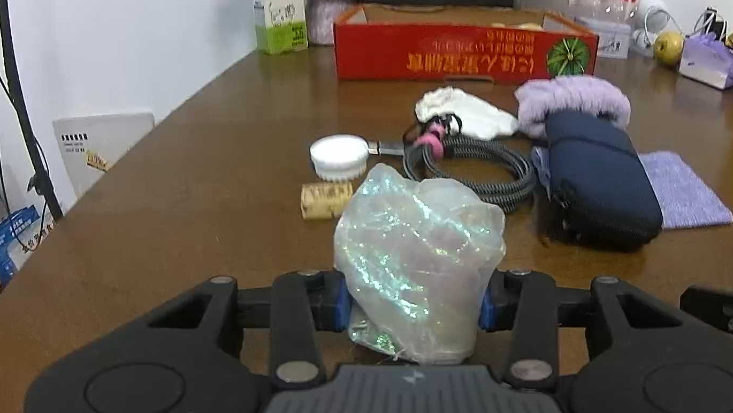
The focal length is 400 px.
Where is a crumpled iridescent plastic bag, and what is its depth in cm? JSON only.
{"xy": [418, 261], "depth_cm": 11.1}
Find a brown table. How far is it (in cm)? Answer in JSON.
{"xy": [204, 185], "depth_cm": 25.9}
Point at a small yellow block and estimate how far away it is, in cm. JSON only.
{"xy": [323, 200], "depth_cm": 22.7}
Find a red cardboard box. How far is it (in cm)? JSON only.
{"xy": [465, 51], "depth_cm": 45.5}
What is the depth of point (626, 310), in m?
0.084
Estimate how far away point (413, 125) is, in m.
0.352
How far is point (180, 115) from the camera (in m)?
0.385
